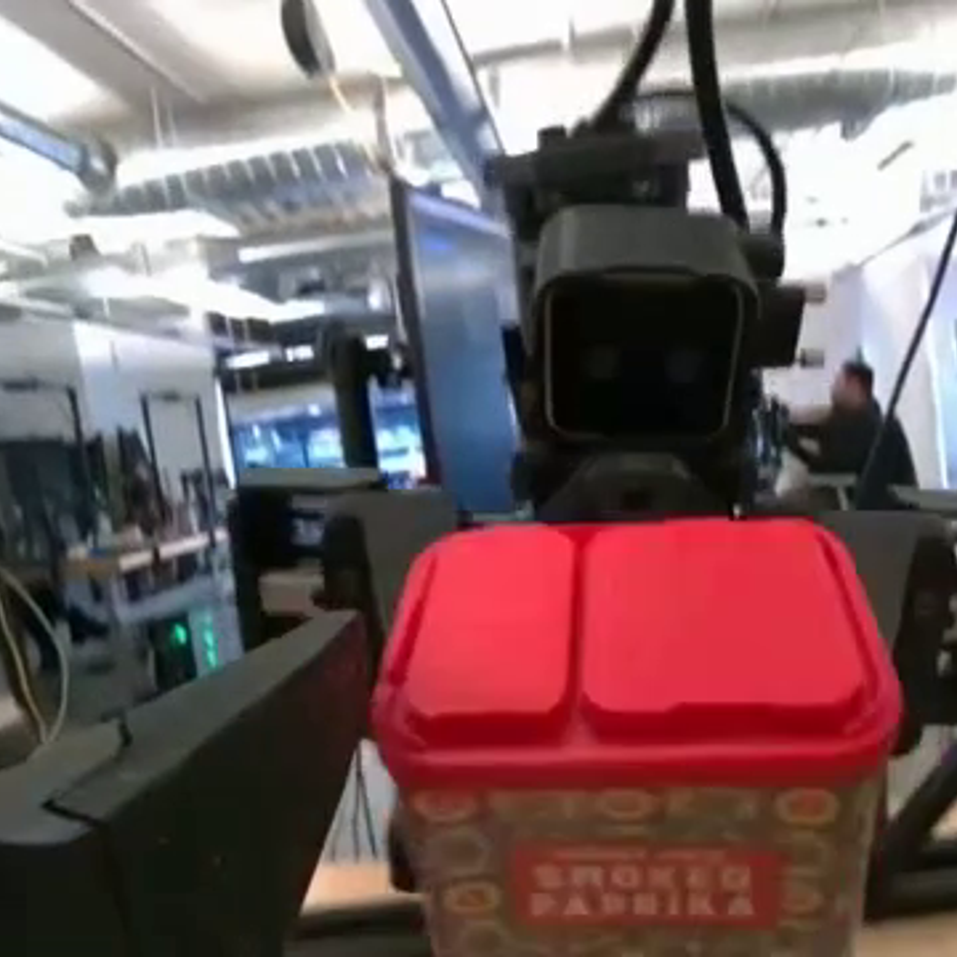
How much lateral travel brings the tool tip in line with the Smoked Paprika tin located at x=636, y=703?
left: 0.4 centimetres
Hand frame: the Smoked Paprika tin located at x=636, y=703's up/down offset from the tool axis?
down: 0.3 centimetres
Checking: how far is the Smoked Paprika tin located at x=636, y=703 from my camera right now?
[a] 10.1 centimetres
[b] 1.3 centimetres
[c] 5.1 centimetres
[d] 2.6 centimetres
[a]
